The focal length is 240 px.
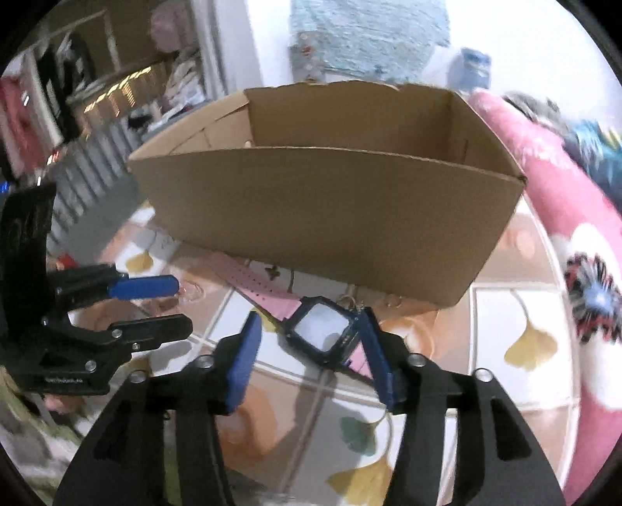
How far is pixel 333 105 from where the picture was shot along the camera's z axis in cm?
28.0

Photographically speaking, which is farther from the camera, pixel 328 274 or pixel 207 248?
pixel 207 248

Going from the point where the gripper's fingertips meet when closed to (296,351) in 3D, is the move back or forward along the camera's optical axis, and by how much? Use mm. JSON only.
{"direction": "forward", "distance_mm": 29}

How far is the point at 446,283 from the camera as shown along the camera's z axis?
0.14 m

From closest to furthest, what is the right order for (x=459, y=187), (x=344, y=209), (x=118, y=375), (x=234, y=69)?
(x=459, y=187)
(x=344, y=209)
(x=118, y=375)
(x=234, y=69)

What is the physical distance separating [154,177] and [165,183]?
0.01 m

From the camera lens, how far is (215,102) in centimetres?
26.0

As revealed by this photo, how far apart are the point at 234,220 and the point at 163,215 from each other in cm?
10.7

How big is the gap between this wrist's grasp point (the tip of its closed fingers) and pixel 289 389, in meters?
0.05

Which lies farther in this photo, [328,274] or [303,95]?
[303,95]

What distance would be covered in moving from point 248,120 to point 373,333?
1.194 feet

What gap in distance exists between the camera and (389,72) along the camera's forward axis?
1.44 meters

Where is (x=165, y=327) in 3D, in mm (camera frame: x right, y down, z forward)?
(-86, 42, 121)

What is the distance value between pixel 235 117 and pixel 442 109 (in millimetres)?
289

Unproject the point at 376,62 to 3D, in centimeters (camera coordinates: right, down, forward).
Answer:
(55.8, -160.7, 142.1)

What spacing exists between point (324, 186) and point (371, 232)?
0.04 metres

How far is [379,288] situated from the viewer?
0.574ft

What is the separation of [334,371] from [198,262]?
0.17m

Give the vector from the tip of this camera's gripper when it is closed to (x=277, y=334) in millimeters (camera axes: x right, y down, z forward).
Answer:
(-23, 19, 39)

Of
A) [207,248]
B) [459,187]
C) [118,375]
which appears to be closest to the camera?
[459,187]

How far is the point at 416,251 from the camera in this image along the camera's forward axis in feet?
0.43

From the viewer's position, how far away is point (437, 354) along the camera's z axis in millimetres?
137

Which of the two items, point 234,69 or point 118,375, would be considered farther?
point 234,69

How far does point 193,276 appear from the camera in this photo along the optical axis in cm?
21.4

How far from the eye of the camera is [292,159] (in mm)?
114

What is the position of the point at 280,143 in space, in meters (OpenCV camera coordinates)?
(-0.044, -0.183, 0.350)

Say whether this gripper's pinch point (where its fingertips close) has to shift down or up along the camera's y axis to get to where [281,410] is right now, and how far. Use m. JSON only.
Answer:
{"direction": "down", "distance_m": 0.062}
